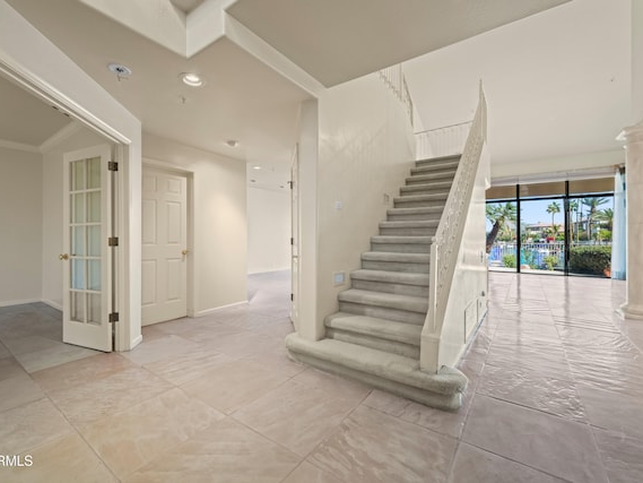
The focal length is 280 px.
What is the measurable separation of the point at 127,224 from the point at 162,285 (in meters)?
1.29

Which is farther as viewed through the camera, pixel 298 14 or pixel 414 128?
pixel 414 128

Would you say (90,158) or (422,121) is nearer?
(90,158)

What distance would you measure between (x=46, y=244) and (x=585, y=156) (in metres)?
12.5

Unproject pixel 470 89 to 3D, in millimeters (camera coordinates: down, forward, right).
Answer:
(-2596, 4911, 2540)

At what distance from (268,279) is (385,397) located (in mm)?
6186

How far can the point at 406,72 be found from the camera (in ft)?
15.2

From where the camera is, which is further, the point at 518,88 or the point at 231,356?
the point at 518,88

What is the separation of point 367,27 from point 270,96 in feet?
3.40

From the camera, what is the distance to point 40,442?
1.54 m

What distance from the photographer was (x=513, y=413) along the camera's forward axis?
1880 mm

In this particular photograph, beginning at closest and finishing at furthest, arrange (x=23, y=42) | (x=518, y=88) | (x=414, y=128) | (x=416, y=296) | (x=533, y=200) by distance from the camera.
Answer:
1. (x=23, y=42)
2. (x=416, y=296)
3. (x=518, y=88)
4. (x=414, y=128)
5. (x=533, y=200)

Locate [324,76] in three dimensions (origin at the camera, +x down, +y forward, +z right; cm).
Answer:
(-147, 251, 2)

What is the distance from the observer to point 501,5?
1.74 metres

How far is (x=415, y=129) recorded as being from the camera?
627 centimetres

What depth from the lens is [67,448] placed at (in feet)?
4.92

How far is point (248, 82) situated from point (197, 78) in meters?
0.41

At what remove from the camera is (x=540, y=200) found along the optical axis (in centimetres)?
852

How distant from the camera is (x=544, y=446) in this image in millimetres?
1588

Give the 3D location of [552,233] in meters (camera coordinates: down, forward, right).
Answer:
(-0.23, 8.48, 6.73)

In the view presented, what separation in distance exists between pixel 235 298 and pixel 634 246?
5.90 meters

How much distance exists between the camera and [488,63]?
4.15 meters

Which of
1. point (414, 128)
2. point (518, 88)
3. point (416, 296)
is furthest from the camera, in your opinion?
point (414, 128)
